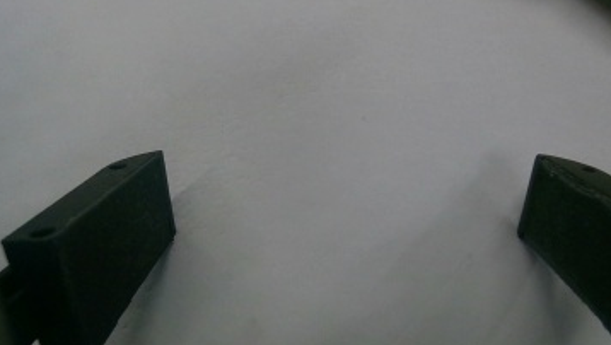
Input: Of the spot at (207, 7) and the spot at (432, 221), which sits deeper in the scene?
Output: the spot at (207, 7)
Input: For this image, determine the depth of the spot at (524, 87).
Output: 0.119 m
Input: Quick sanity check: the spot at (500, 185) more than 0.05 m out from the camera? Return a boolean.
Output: true
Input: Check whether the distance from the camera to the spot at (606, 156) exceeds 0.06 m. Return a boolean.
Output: true
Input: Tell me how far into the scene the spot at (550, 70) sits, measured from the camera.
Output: 0.123 m
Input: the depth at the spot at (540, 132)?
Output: 0.112 m
